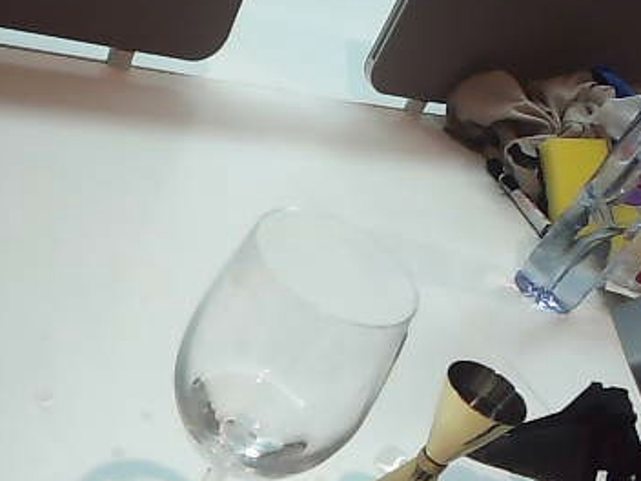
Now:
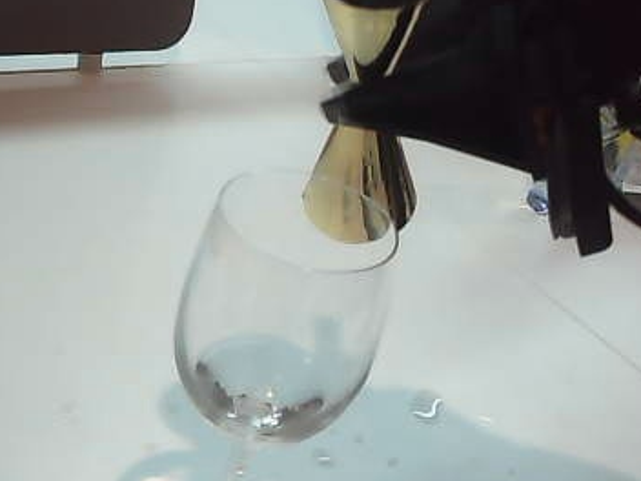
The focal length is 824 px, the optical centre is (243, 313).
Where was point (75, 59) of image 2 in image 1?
[106, 52]
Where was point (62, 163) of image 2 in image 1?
[77, 151]
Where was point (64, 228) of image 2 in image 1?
[68, 217]
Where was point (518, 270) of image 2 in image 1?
[497, 345]
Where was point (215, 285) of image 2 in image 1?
[232, 310]
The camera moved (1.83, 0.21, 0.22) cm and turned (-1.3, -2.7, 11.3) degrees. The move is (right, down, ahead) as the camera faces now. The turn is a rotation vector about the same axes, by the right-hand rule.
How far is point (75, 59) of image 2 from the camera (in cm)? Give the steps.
Match in image 1: (106, 52)
Lens distortion: small
With the camera's turn undone = (106, 52) rotated by (1.3, 2.7, -11.3) degrees = (94, 62)
Parallax in x = 94 - 75 = 19 px
Pixels from centre = 94 - 243 = -149 px
Depth = (focal length · move right - pixels from centre · move ahead) / parallax = (824 · 1.83 - (-149) · 0.22) / 19 = (1507.92 - (-32.78)) / 19 = 1540.7 / 19 = 81.1 cm
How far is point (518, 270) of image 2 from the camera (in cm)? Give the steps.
Match in image 1: (497, 345)
Lens distortion: small
With the camera's turn undone = (497, 345) rotated by (1.3, 2.7, -11.3) degrees = (539, 272)
Parallax in x = 539 - 518 = 21 px
Pixels from centre = 539 - 243 = 296 px
Depth = (focal length · move right - pixels from centre · move ahead) / parallax = (824 · 1.83 - 296 · 0.22) / 21 = (1507.92 - 65.12) / 21 = 1442.8 / 21 = 68.7 cm
